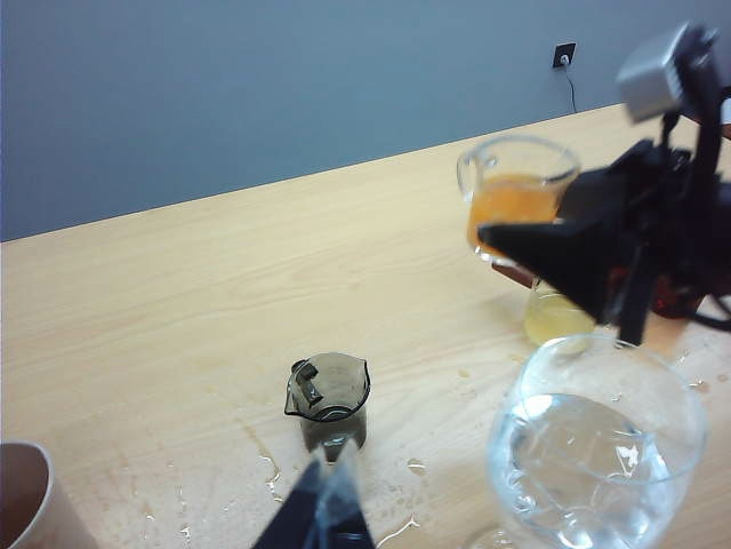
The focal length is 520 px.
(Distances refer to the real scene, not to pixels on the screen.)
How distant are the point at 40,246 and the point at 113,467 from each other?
328 millimetres

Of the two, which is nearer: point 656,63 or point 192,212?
point 656,63

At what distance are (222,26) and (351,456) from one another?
1460 millimetres

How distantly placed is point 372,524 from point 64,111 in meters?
1.529

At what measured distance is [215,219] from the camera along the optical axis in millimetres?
629

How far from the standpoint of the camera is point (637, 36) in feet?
7.334

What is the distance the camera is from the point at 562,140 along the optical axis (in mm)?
752

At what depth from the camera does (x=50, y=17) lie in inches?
50.98

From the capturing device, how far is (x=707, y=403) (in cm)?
42.1

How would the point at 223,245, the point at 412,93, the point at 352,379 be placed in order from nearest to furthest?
1. the point at 352,379
2. the point at 223,245
3. the point at 412,93

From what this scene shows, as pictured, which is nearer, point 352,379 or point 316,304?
point 352,379

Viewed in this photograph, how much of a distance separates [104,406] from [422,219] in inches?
14.97

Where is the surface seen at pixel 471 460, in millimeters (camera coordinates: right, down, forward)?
(72, 138, 389)

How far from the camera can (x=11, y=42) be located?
50.74 inches

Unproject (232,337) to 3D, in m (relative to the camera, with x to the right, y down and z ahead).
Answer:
(-0.134, 0.058, 0.486)

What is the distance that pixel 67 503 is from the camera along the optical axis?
31.3 cm

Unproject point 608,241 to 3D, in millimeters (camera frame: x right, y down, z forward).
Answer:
(112, -16, 249)

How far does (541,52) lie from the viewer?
2081 mm

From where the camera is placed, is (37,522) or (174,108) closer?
(37,522)

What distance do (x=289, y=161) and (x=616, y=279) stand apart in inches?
67.97

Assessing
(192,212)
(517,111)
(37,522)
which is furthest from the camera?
(517,111)

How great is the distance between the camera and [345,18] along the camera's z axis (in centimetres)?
165.3

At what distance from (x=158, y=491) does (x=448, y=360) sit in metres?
0.250
